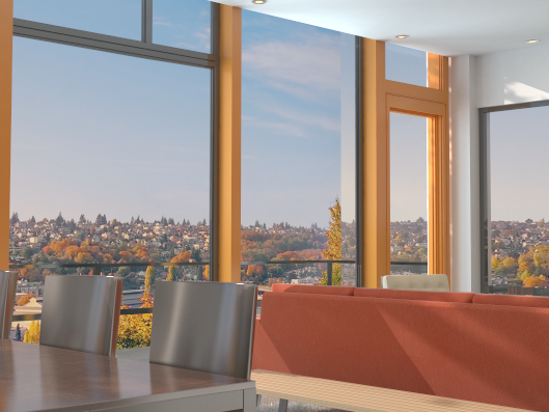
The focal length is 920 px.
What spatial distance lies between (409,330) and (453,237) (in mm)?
5589

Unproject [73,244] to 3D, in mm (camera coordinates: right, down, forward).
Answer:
(-1547, 295, 7013)

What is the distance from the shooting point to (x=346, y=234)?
30.3 feet

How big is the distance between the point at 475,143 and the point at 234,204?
344cm

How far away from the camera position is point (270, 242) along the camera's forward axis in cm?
850

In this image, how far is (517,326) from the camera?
4.31m

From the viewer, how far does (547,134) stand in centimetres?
965

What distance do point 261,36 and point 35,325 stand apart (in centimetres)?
341

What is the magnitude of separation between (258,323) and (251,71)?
3434 mm

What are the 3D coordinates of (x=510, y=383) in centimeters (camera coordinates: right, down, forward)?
(111, 83, 439)

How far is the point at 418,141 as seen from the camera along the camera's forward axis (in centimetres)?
998

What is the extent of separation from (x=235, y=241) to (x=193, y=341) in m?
4.96

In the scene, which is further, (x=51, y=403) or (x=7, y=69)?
(x=7, y=69)

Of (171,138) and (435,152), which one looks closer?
(171,138)

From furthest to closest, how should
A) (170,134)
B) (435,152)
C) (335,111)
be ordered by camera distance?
(435,152) → (335,111) → (170,134)

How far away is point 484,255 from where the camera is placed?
10.1 m

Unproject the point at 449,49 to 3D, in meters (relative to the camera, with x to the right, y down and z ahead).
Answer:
(1.85, -1.66, 9.82)

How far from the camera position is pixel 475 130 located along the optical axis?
33.3 ft

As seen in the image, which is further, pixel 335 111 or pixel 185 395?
pixel 335 111

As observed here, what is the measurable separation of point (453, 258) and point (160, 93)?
415 centimetres

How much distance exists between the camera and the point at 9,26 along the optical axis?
6463mm

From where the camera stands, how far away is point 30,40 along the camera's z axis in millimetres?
6797

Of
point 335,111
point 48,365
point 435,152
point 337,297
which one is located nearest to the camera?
point 48,365
